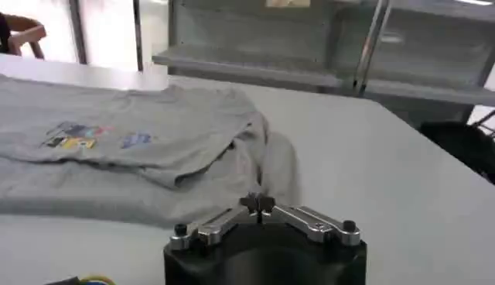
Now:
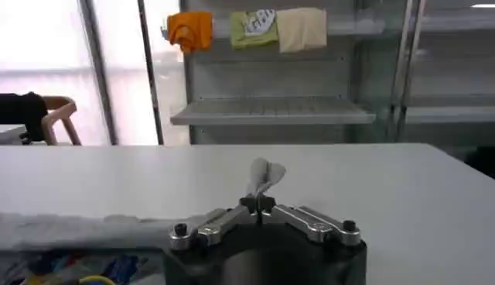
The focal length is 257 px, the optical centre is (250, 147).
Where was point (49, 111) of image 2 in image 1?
[12, 33]
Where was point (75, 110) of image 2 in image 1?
[44, 35]
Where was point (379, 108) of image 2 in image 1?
[347, 75]
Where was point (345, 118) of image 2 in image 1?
[316, 79]
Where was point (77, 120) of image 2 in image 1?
[46, 46]
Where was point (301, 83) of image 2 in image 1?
[281, 42]
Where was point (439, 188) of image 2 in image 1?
[372, 127]
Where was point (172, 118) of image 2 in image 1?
[153, 57]
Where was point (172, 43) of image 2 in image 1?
out of view
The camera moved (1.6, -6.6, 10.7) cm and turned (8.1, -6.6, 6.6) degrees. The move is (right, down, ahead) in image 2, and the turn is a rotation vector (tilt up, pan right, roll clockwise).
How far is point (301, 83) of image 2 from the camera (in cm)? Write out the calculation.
Same point in image 1: (281, 42)
Lens distortion: small
Without the rotation = (281, 42) rotated by (-8.1, 6.6, -6.6) degrees = (299, 76)
Shift in y = 76 - 83 = -7 px, too small to triangulate
Depth ≈ 143.3 cm
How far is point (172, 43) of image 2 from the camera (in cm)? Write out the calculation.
Same point in image 1: out of view, so can't triangulate
Depth ≈ 106.5 cm
